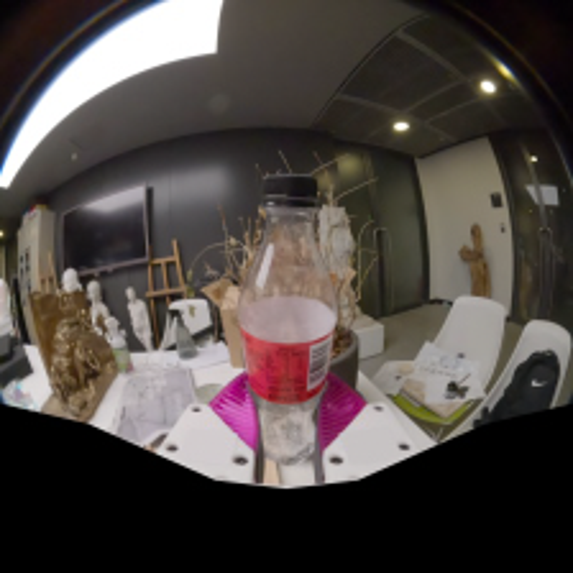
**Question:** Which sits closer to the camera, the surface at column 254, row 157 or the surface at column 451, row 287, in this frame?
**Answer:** surface at column 254, row 157

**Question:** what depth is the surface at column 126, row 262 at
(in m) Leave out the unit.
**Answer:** 1.97

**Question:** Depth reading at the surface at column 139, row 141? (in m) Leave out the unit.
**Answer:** 1.77

